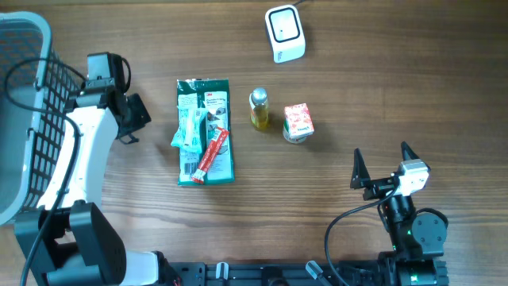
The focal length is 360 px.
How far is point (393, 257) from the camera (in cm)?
64.7
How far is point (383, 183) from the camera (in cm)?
67.8
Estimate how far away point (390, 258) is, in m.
0.65
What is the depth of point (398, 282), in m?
0.63
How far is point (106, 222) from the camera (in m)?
0.45
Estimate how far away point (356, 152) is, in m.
0.73
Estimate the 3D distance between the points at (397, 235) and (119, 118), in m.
0.53
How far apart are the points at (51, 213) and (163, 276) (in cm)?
33.7
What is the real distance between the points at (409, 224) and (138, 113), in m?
0.55
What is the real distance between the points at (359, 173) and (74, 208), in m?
0.49
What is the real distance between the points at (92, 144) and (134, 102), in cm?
26.7
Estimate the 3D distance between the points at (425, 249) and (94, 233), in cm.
48.7
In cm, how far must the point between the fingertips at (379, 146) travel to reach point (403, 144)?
4.8
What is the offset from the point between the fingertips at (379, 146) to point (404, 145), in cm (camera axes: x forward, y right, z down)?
-0.5, 4.8, -0.2
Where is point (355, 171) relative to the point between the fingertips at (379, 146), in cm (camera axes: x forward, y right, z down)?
-0.6, -5.0, 5.1
